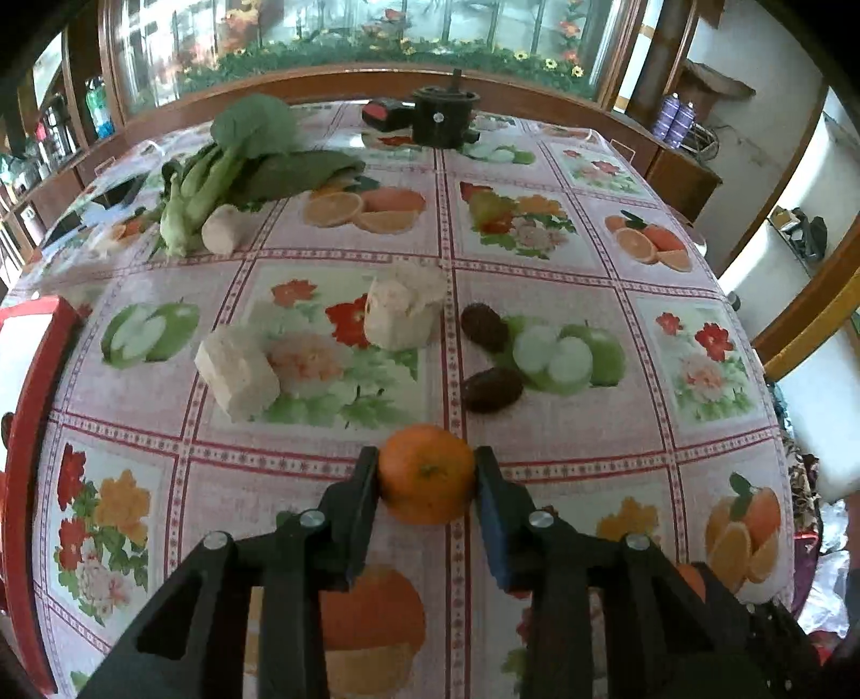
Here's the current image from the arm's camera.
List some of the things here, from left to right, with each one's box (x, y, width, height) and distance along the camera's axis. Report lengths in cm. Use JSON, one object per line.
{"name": "small black pot", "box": [412, 69, 67, 80], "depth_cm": 24.9}
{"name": "dark brown oval fruit", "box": [460, 303, 49, 50], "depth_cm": 15.2}
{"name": "dark brown oval fruit", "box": [462, 367, 62, 46], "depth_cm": 13.6}
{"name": "pale peeled vegetable chunk", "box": [513, 325, 45, 50], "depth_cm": 16.5}
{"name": "pale peeled vegetable chunk", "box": [547, 337, 46, 50], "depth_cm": 16.2}

